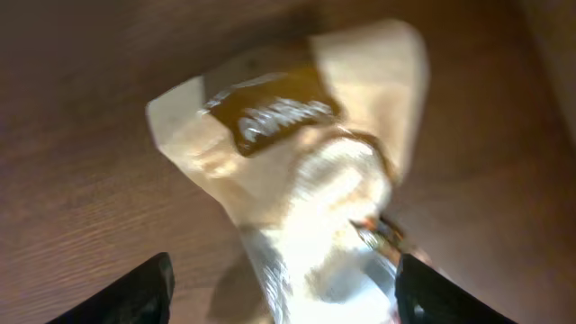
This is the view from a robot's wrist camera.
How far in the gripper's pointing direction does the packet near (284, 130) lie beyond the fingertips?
8.8 centimetres.

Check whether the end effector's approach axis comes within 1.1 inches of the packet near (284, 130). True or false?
True.

